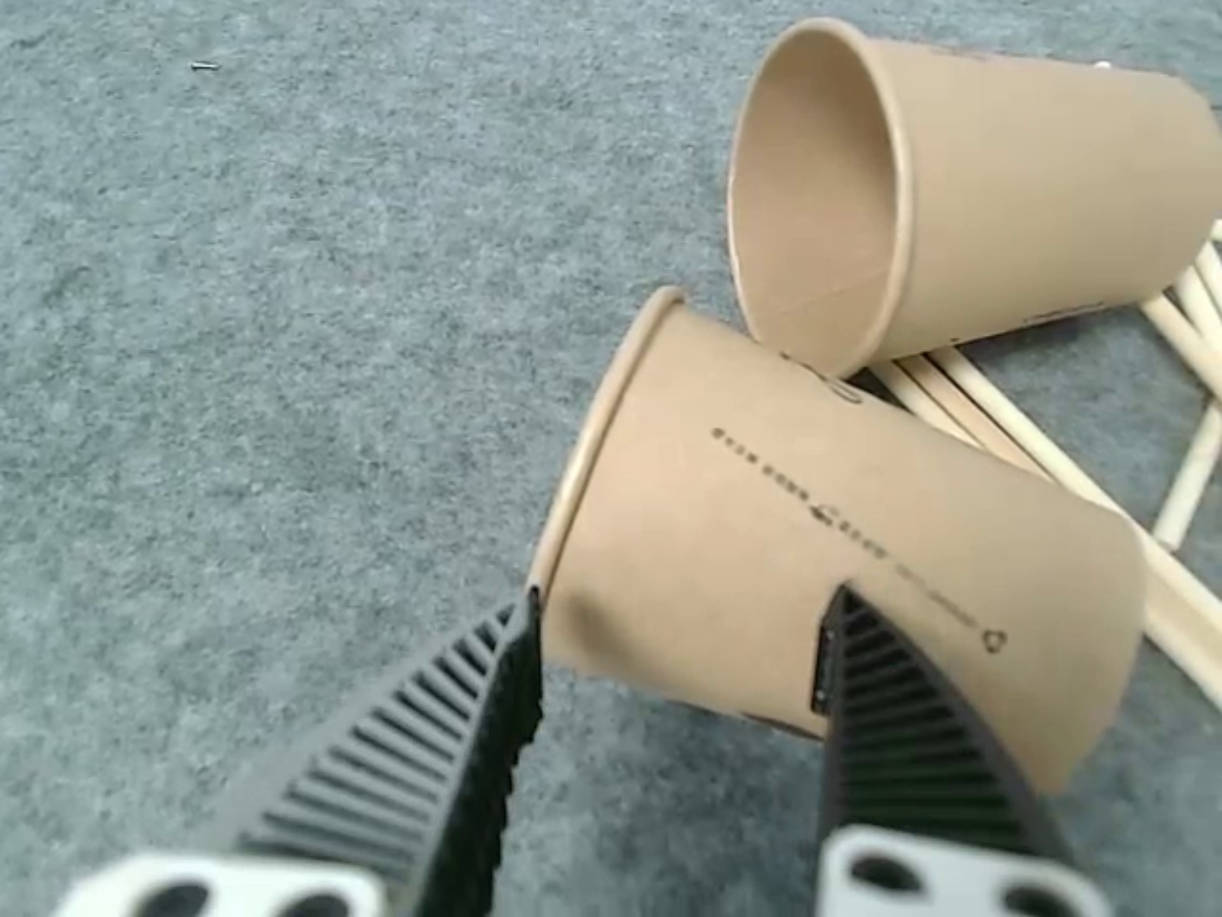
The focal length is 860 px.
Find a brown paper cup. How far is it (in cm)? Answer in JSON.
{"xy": [930, 199], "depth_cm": 15.1}
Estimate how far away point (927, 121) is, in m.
0.15
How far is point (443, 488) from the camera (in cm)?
19.8
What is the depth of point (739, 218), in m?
0.21
